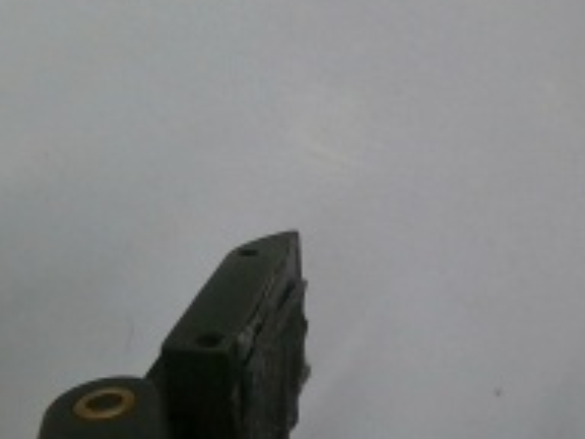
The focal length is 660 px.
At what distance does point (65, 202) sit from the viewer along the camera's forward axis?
175 mm

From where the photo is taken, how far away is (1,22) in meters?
0.20

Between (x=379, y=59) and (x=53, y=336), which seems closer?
(x=53, y=336)

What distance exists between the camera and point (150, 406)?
0.07m

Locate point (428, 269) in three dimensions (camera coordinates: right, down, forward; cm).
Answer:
(3.9, 1.4, 18.3)

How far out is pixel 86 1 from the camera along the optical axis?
212mm

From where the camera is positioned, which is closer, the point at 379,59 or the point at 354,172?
the point at 354,172

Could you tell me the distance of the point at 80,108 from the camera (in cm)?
19.1

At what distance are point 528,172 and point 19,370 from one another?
0.16 meters

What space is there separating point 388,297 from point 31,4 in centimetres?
13.2

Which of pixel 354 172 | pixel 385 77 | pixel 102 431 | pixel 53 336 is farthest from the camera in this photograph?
pixel 385 77

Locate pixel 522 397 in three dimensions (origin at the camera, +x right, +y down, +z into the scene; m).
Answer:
(0.061, 0.047, 0.166)

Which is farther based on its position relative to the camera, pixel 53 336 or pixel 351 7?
pixel 351 7

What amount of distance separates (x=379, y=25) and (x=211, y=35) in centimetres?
5.8

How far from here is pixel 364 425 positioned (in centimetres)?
15.5

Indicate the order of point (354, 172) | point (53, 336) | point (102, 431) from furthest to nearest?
1. point (354, 172)
2. point (53, 336)
3. point (102, 431)

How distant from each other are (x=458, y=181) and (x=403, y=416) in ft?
0.26

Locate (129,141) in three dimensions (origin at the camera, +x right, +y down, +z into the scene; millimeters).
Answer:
(-42, -20, 188)

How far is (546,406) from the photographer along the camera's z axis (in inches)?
6.52

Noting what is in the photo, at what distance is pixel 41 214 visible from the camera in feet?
0.56

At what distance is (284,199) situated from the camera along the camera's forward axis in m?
0.19

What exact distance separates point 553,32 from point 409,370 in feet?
0.52

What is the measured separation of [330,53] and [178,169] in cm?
6.8
